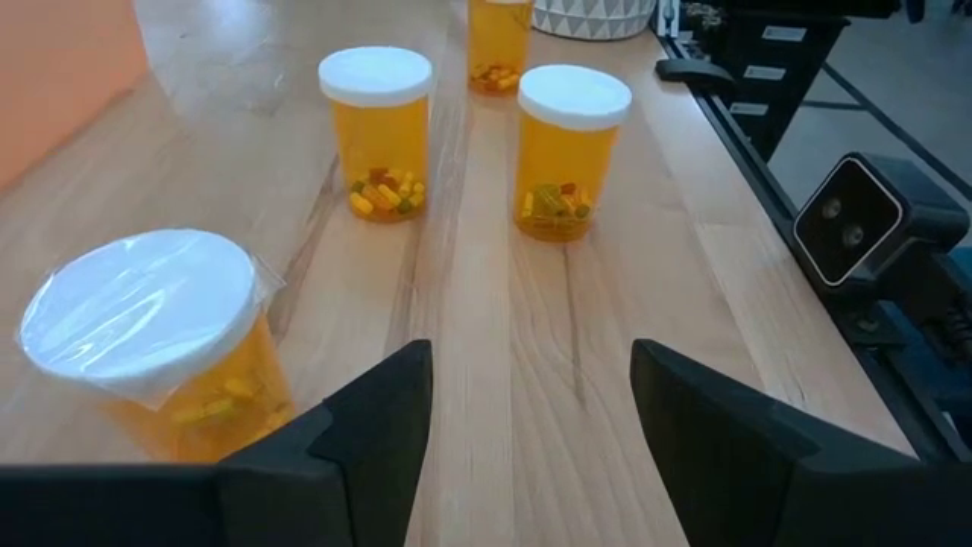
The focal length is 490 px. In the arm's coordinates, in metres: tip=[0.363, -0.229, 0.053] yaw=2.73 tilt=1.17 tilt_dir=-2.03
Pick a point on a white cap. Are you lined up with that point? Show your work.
White cap: pixel (574, 98)
Going straight down, the gripper lands at: (504, 477)
Error right in the picture ≈ 0.020 m
Error up in the picture ≈ 0.118 m
Picture right, in the arm's axes = (cos(yaw), sin(yaw)) = (cos(2.73), sin(2.73)) = (-0.916, 0.400)
Picture up, in the arm's axes = (-sin(yaw), cos(yaw)) = (-0.400, -0.916)
Move = error right · picture right + error up · picture up = 0.020 · (-0.916, 0.400) + 0.118 · (-0.400, -0.916) = (-0.066, -0.100) m
New position = tip + move = (0.363, -0.229) + (-0.066, -0.100) = (0.297, -0.329) m
Distance to move = √((-0.066)² + (-0.100)²) = 0.120 m
Lined up (within 0.02 m)? 0.120 ≥ 0.02, so no
